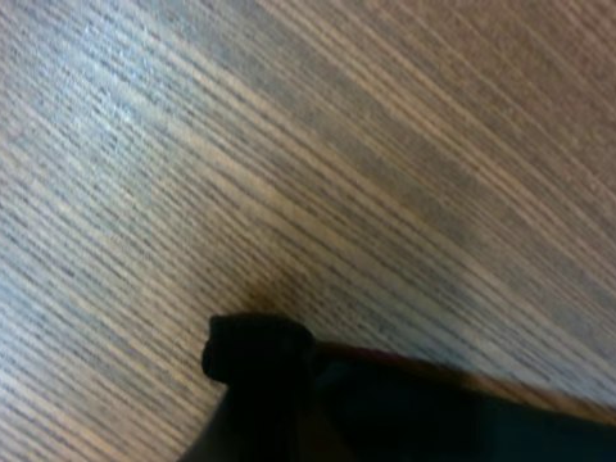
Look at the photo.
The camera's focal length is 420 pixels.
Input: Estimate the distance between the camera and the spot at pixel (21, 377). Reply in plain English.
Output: From the viewpoint of this photo, the spot at pixel (21, 377) is 8.9 cm away.
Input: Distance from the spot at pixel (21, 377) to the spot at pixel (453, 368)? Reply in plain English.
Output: The 3D distance between the spot at pixel (453, 368) and the spot at pixel (21, 377) comes to 10.5 cm.
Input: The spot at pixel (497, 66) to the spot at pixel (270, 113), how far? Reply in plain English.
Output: Taking depth into account, the spot at pixel (497, 66) and the spot at pixel (270, 113) are 5.7 cm apart.
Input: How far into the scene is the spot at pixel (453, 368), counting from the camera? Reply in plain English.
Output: The range from the camera to the spot at pixel (453, 368) is 11.1 cm.
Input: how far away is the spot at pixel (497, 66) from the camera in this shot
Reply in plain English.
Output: The spot at pixel (497, 66) appears at a camera distance of 10.5 cm.
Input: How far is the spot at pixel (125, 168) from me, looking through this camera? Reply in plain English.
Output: Along the camera's viewing axis, the spot at pixel (125, 168) is 9.0 cm out.
